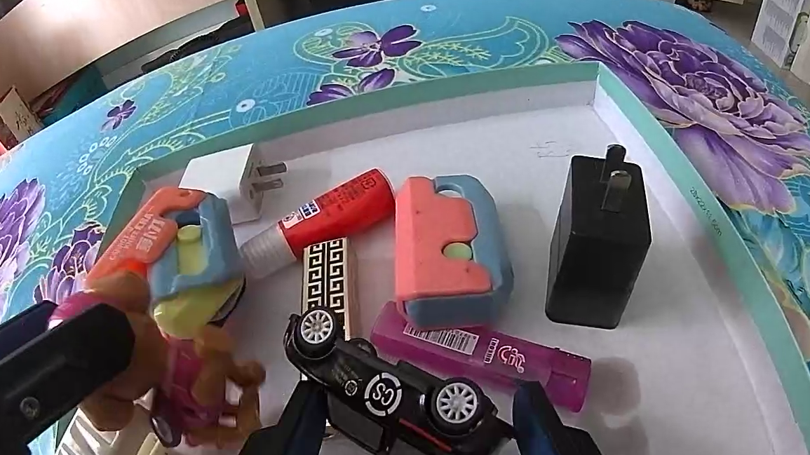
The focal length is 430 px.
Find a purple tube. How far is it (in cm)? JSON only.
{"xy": [488, 357], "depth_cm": 14.4}
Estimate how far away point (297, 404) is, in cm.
10.1
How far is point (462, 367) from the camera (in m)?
0.146
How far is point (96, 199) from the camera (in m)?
0.255
